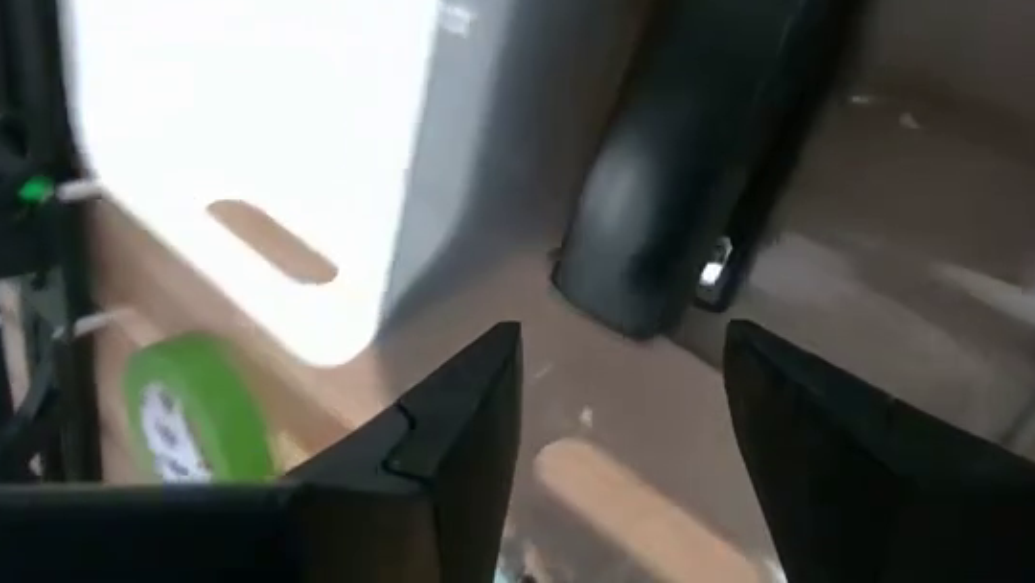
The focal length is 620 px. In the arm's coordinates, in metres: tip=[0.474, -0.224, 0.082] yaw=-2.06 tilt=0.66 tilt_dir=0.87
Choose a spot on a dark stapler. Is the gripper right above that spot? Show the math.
Dark stapler: at (696, 181)
Going straight down, the gripper lands at: (778, 258)
Error right in the picture ~ -0.002 m
Error up in the picture ~ 0.026 m
Picture right, in the arm's axes = (cos(yaw), sin(yaw)) = (cos(-2.06), sin(-2.06)) = (-0.470, -0.883)
Picture up, in the arm's axes = (-sin(yaw), cos(yaw)) = (0.883, -0.470)
Move = error right * picture right + error up * picture up = -0.002 * (-0.470, -0.883) + 0.026 * (0.883, -0.470) = (0.024, -0.010) m
Goal = tip + move = (0.474, -0.224) + (0.024, -0.010) = (0.498, -0.234) m
Distance to move = sqrt(0.024**2 + (-0.010)**2) = 0.026 m
Lined up (within 0.02 m)? 0.026 >= 0.02, so no
